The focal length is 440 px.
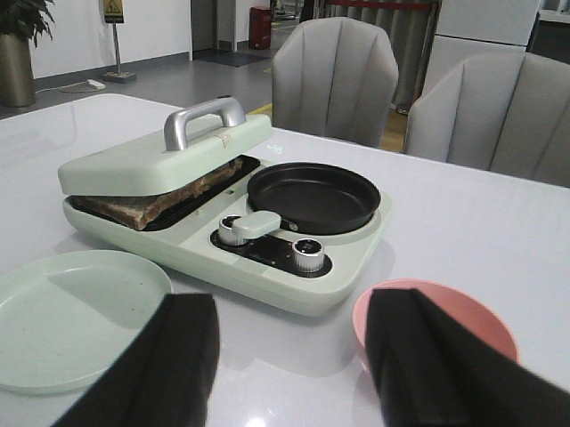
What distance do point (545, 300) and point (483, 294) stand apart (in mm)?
71

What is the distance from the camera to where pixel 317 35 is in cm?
173.6

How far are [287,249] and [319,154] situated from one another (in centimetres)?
44.2

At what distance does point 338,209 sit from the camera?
54.2 centimetres

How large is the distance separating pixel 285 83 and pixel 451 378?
1.725m

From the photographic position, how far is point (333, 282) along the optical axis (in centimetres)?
41.2

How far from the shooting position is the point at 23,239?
545mm

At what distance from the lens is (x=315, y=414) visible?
0.356 meters

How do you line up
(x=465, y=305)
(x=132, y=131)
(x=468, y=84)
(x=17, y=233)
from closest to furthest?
1. (x=465, y=305)
2. (x=17, y=233)
3. (x=132, y=131)
4. (x=468, y=84)

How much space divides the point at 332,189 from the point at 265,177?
0.304 ft

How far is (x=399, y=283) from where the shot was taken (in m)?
0.417

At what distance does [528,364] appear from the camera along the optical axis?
1.371ft

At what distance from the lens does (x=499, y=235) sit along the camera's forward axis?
63.0 cm

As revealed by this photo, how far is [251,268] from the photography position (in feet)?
1.379

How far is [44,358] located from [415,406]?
39.3 centimetres

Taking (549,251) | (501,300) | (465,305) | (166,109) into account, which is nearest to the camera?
(465,305)

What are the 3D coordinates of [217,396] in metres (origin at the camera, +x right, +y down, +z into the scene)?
(-0.054, 0.159, 0.364)

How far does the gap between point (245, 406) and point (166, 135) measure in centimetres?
27.5

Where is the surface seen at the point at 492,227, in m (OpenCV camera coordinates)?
(0.308, 0.035, 0.650)

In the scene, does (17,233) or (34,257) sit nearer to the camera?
(34,257)

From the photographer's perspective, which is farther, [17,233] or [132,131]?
[132,131]

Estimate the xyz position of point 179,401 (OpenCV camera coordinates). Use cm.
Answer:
(-1.7, 3.2, 7.2)

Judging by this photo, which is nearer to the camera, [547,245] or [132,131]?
[547,245]
